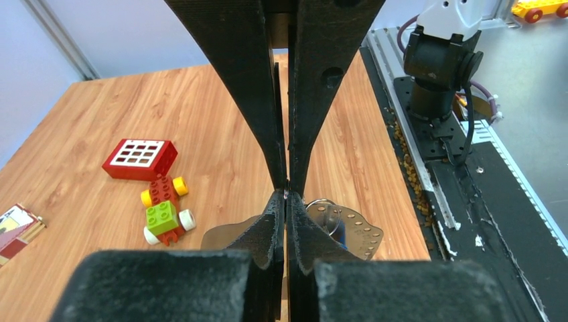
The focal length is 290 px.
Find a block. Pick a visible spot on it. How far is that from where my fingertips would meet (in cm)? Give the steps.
Where the fingertips would meet: pixel (286, 197), depth ≈ 14.9 cm
Block: pixel (162, 223), depth ≈ 35.5 cm
Forward = object depth − fingertip depth = 35.5 − 14.9 = 20.6 cm
Right of the fingertips ≈ -15.5 cm
Down from the fingertips ≈ 5.6 cm
Distance = √(forward² + right² + down²) = √(20.6² + (-15.5)² + 5.6²) = 26.4 cm
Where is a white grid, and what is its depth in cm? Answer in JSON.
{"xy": [136, 153], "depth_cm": 46.4}
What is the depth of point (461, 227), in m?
0.350
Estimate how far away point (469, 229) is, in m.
0.346
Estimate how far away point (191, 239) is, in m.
0.388
